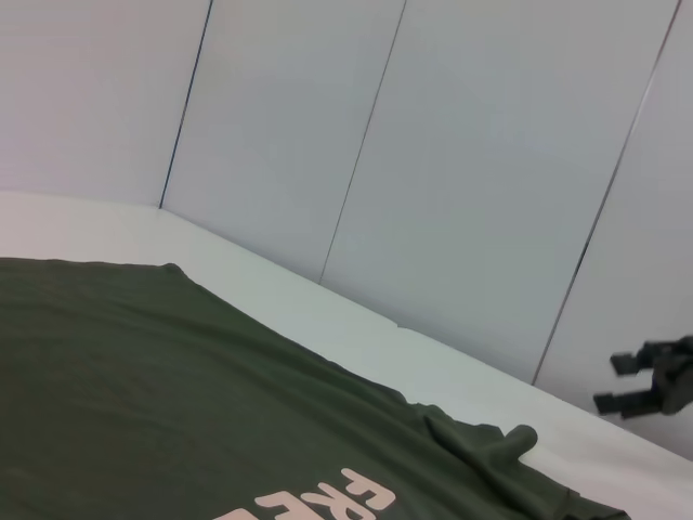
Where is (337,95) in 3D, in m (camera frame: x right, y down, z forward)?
(-0.003, -0.271, 1.066)

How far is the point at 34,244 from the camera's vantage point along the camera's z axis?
2.637 ft

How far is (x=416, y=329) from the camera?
1004mm

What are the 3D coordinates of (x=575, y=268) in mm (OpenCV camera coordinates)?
(318, 5, 892)

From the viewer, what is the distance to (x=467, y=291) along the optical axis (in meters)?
0.964

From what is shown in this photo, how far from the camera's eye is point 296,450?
508 millimetres

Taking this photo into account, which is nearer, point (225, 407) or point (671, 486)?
point (225, 407)

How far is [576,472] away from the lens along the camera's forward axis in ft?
2.109

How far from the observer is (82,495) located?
378 mm

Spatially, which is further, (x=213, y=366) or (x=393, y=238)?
(x=393, y=238)

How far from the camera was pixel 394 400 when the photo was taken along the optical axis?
0.638m

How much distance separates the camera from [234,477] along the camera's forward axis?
0.446 m

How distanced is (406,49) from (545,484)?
68.3cm

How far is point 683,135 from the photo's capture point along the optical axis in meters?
0.828

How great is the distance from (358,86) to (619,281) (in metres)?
0.487

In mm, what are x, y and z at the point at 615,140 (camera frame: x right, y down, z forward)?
(360, -161, 867)

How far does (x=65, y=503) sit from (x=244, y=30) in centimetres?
94.8

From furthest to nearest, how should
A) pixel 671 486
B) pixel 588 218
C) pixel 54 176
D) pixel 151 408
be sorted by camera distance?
pixel 54 176 > pixel 588 218 > pixel 671 486 > pixel 151 408

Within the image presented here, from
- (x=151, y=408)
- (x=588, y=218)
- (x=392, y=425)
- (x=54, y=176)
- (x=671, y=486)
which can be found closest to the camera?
(x=151, y=408)

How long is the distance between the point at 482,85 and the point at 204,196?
53.1 cm

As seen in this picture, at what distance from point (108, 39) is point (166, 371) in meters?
0.687

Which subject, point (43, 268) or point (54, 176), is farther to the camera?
point (54, 176)

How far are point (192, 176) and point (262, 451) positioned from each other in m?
0.809
